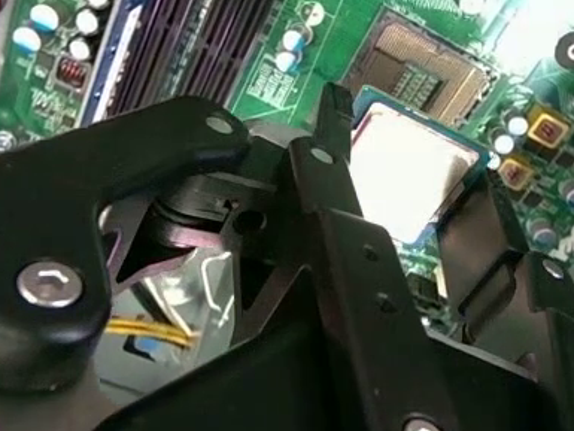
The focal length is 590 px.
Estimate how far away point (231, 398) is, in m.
0.065
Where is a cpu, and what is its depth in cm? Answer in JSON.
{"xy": [409, 163], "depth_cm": 14.5}
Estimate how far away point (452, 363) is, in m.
0.086
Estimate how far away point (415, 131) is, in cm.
14.1
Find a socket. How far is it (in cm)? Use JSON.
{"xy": [421, 63], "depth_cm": 18.3}
